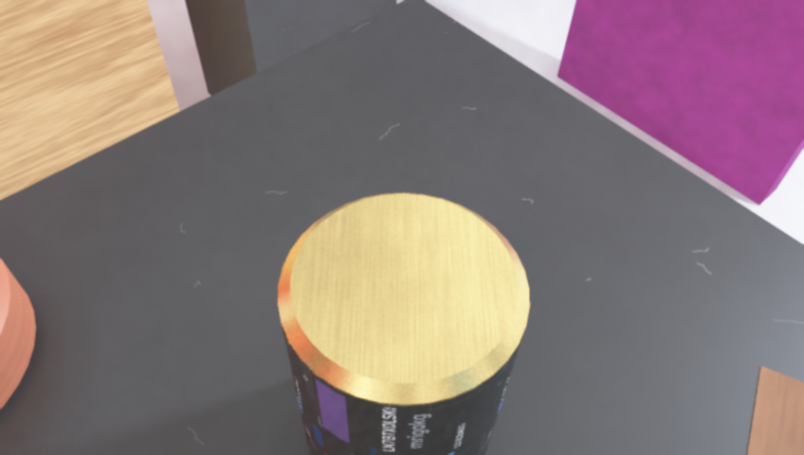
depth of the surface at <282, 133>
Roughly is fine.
395 mm
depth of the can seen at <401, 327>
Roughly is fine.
190 mm
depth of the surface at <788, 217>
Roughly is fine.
1484 mm
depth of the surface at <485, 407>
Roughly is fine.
204 mm
